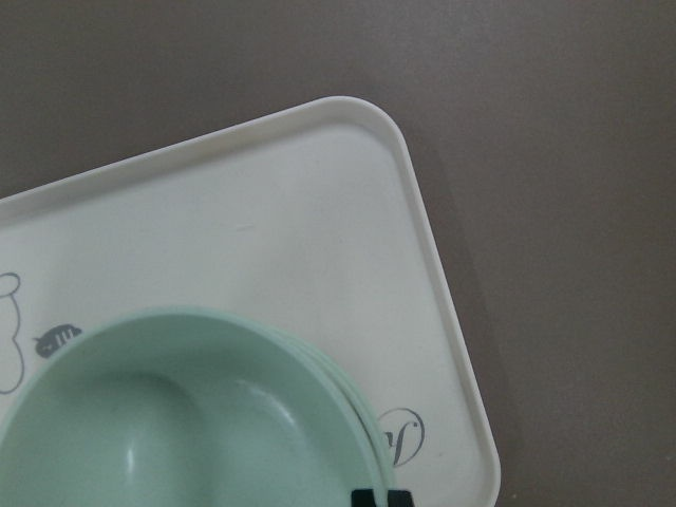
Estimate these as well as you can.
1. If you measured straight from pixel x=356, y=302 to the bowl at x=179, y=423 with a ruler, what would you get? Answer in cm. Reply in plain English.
The distance is about 9.9 cm.
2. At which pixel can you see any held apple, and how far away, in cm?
I can't find the held apple in this picture.
